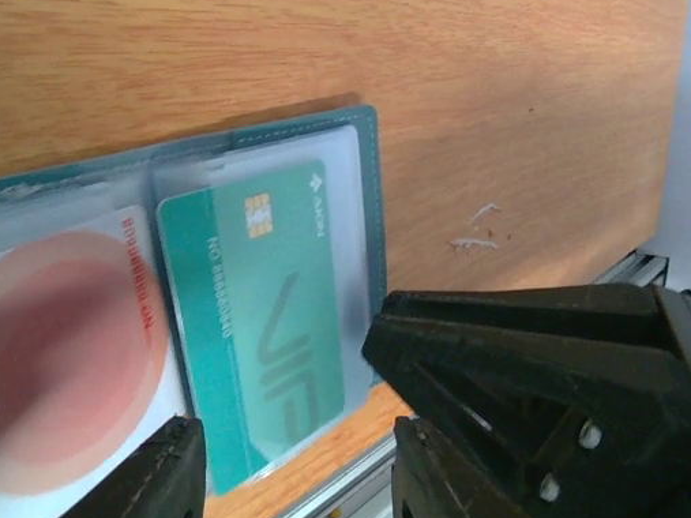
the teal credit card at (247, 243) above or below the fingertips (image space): above
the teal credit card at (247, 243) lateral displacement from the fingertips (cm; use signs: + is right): -1.4
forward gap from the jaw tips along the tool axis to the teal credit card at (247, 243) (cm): 5.5
